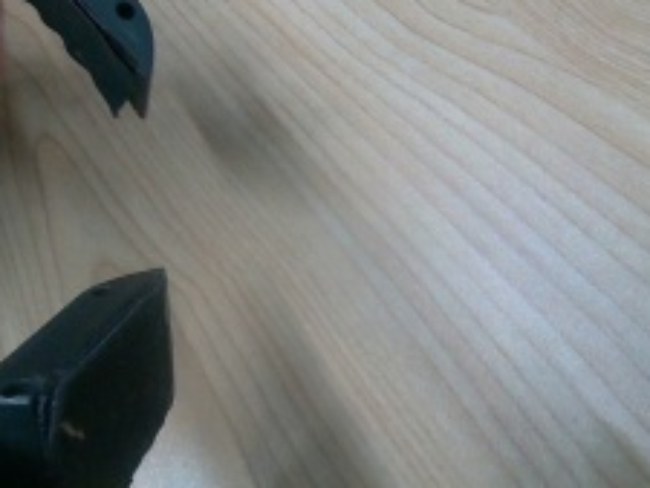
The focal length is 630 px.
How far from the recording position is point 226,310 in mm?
143

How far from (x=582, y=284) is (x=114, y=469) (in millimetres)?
98

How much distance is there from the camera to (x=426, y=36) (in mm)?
185

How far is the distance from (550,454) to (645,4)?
13.3cm

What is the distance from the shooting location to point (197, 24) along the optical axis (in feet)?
0.69

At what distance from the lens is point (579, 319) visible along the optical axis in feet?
0.41

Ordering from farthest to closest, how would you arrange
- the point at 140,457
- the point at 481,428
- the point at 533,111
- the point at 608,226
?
the point at 533,111 > the point at 608,226 > the point at 481,428 > the point at 140,457

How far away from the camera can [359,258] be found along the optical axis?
145 mm

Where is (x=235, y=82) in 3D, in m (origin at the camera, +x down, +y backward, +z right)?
(-0.048, -0.190, -0.026)

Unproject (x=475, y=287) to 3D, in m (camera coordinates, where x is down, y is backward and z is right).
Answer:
(0.009, -0.134, 0.032)

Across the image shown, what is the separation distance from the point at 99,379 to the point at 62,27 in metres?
0.08

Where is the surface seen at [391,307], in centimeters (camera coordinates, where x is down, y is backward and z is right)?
(1.4, -13.5, 1.5)

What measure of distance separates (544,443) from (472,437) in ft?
0.04

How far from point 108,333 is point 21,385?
11mm

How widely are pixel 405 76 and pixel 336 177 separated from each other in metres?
0.04

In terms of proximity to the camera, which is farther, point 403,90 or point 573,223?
point 403,90

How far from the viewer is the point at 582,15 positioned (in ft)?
0.58

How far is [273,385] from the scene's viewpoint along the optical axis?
0.13m

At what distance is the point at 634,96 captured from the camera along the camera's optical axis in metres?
0.16

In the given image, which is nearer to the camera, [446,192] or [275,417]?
[275,417]

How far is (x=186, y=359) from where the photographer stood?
0.14 m

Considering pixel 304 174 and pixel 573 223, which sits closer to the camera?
pixel 573 223

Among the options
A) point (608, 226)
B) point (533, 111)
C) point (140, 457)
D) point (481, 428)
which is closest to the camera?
point (140, 457)
